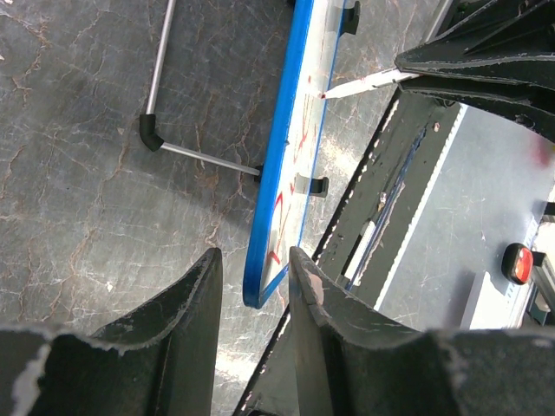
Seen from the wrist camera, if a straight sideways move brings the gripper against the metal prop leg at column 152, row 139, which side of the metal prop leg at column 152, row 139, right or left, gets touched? right
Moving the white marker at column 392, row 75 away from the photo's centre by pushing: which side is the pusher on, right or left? left
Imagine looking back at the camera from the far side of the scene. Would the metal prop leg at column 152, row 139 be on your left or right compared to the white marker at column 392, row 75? right
